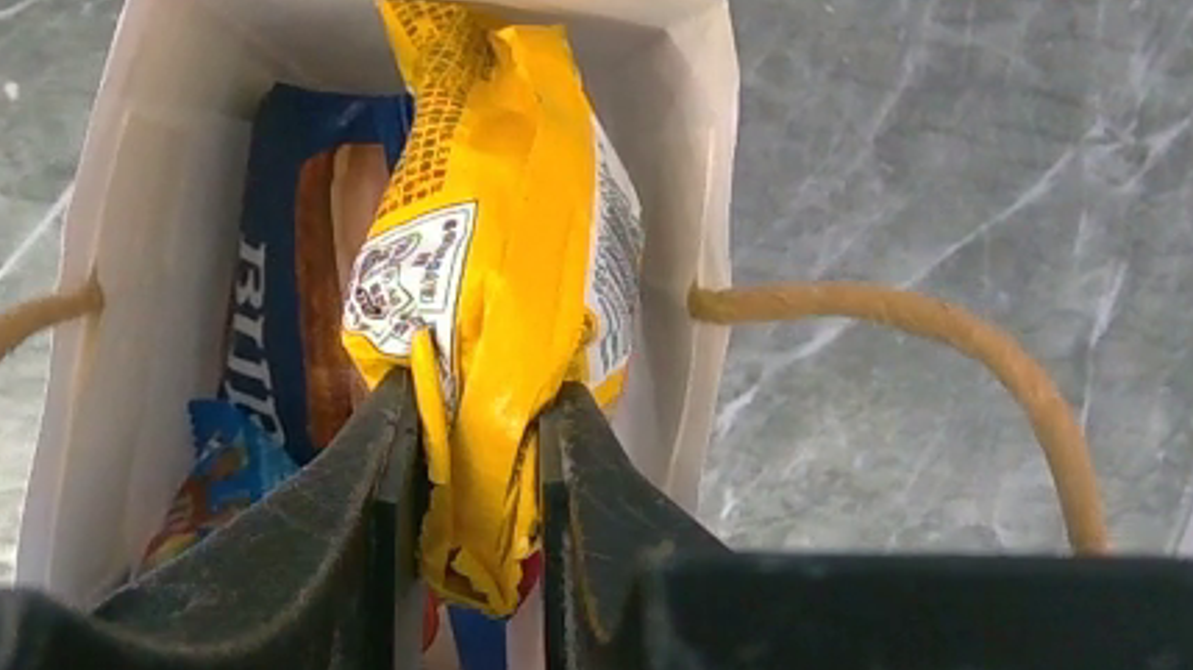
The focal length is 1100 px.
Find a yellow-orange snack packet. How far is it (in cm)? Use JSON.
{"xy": [496, 282], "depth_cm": 13.9}
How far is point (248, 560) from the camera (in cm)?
8.4
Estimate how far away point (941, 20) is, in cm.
37.7
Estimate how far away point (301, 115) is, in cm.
23.7
